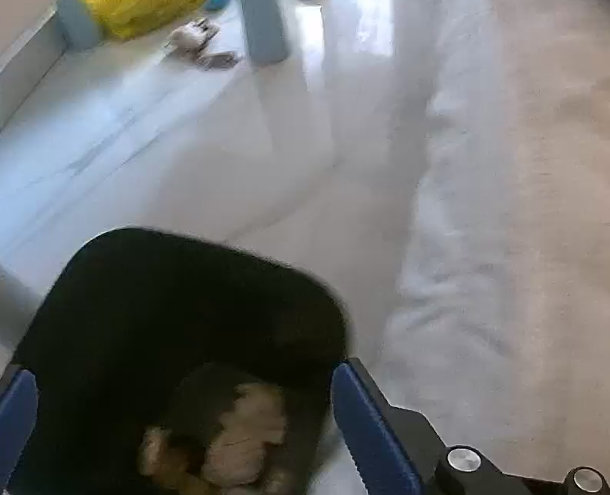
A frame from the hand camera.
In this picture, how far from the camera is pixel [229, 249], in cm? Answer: 32.5
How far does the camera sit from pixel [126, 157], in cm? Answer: 75.7
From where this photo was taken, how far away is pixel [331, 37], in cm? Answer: 88.8
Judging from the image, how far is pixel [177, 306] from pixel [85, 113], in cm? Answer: 58.7
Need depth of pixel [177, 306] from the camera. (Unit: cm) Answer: 43.6
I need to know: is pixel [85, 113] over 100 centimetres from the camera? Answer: No.
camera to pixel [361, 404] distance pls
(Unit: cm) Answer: 10.2
